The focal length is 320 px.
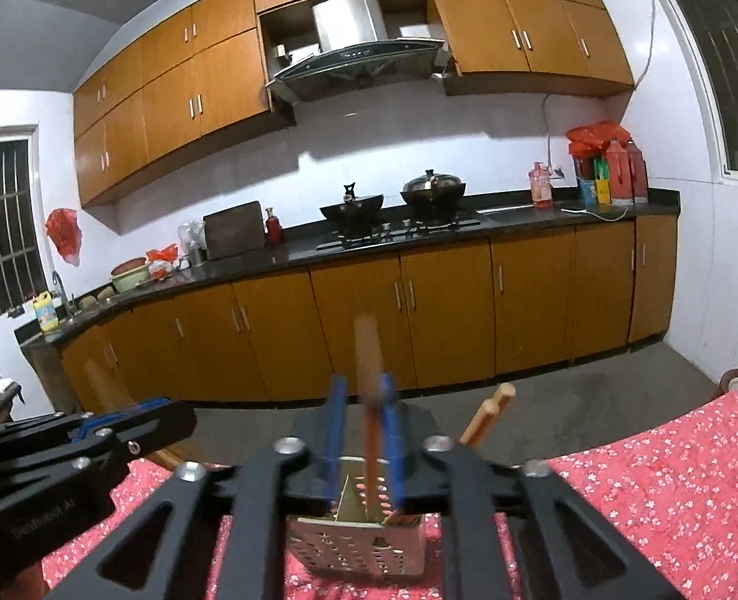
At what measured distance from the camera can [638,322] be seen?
4.168ft

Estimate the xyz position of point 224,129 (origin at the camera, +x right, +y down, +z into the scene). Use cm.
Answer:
(-74.8, -89.2, 138.7)

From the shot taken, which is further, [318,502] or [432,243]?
[432,243]

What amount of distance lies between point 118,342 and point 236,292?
2.707 feet

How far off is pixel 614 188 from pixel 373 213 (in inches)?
52.71

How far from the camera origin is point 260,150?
1.732m

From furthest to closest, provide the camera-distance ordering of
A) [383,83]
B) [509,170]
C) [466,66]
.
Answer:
[509,170] → [383,83] → [466,66]

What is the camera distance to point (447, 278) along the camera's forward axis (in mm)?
1302

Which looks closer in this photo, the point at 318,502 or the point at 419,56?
the point at 318,502

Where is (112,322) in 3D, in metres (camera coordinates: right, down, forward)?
(-1.413, 0.121, 1.353)

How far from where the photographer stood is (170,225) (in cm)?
192.8

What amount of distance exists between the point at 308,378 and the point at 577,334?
1350 millimetres

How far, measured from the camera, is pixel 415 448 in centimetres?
7.9

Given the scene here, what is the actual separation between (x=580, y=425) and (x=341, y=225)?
4.622 feet

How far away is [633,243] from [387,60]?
1467 mm

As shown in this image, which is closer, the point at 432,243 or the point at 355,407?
the point at 432,243

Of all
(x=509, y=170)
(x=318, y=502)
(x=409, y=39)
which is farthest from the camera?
(x=509, y=170)

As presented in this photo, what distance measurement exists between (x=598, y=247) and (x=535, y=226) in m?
0.358

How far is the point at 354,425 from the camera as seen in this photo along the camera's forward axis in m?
1.396

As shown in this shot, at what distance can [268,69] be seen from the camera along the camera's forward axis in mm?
1261

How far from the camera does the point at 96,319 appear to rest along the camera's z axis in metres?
1.236

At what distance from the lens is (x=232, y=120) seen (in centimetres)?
133.4

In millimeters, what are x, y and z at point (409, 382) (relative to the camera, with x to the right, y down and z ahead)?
(194, 394, 1492)
